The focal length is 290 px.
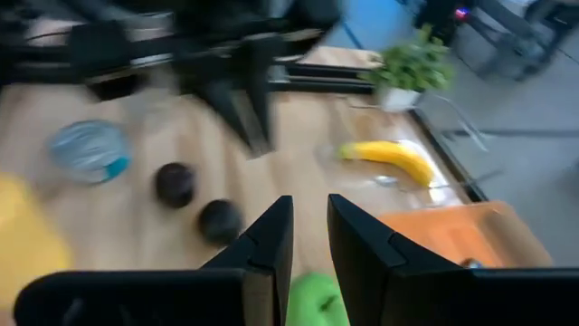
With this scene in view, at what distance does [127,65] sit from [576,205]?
111.68 inches

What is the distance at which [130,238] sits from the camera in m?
0.342

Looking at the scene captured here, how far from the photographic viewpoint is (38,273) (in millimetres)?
263

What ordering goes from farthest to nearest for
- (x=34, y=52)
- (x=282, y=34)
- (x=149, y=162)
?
(x=34, y=52)
(x=149, y=162)
(x=282, y=34)

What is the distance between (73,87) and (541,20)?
142.96 inches

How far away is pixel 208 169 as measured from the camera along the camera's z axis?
0.431 meters

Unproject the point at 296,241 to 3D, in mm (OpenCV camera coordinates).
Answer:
(11, 108, 394)

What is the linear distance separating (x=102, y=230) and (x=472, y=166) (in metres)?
0.614

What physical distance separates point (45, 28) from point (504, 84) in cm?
366.5

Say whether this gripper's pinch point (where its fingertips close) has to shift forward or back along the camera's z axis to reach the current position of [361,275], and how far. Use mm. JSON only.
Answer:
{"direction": "back", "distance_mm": 37}

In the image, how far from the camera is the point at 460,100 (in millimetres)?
2576

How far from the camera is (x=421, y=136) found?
2.020ft

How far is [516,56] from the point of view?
115.34 inches

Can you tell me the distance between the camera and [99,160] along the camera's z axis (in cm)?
36.1

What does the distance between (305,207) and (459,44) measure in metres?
3.627

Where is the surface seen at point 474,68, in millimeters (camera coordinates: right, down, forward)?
(1947, -960, 3042)

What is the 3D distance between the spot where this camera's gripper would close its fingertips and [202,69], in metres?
0.124

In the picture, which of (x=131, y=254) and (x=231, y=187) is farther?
(x=231, y=187)

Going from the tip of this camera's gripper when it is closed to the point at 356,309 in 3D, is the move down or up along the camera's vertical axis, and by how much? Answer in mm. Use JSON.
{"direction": "down", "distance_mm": 21}

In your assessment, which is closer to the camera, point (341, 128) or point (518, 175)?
point (341, 128)

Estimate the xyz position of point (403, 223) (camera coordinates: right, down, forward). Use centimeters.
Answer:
(16.0, 8.7, 40.7)

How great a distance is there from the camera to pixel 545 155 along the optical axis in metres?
2.346

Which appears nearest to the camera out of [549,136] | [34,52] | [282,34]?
[282,34]

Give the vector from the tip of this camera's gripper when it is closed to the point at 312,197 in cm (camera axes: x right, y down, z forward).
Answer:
(2.7, 3.8, 33.7)

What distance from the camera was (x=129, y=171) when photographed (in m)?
0.397

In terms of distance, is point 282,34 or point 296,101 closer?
point 282,34

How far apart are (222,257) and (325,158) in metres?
0.450
